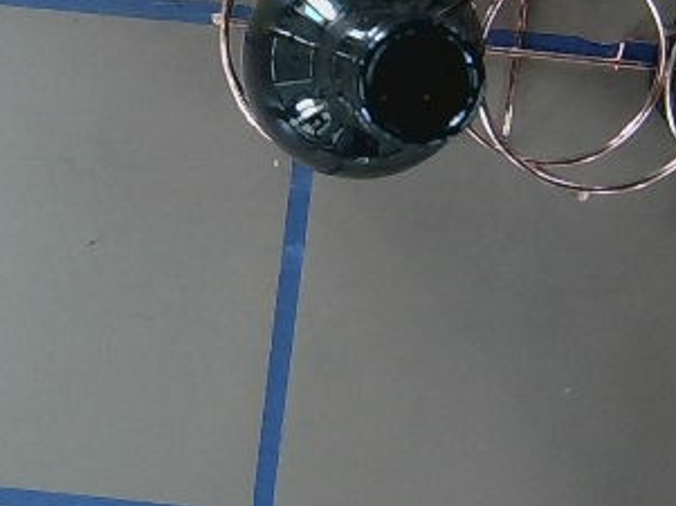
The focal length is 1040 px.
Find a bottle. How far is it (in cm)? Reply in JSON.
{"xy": [364, 52], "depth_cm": 21.3}
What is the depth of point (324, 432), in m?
0.492
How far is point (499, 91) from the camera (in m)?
0.464
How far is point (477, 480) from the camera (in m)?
0.494
